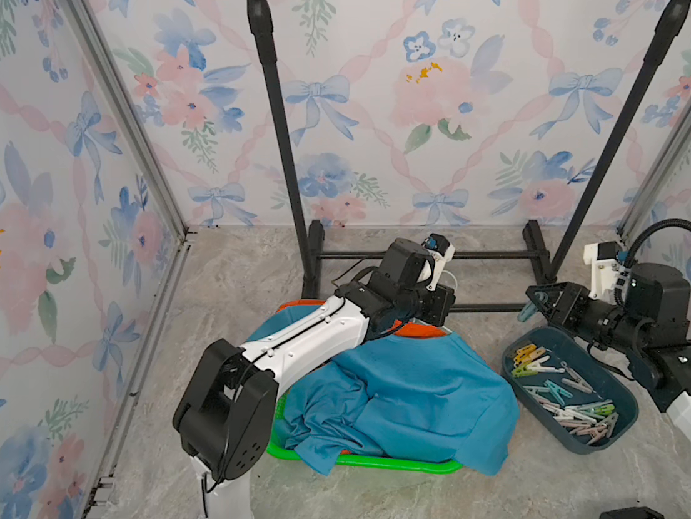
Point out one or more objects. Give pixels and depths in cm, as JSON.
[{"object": "black clothes rack", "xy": [542, 272], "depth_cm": 110.8}]
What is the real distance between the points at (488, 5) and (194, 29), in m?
0.551
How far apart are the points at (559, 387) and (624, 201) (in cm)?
56.6
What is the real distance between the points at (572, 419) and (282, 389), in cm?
65.4
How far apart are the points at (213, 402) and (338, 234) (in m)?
0.770
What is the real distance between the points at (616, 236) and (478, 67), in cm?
62.0
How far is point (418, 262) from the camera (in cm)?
69.6
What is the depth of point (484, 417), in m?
0.801
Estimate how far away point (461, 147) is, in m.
1.082
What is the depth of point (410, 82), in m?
0.969
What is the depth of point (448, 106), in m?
1.019
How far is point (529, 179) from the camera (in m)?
1.169
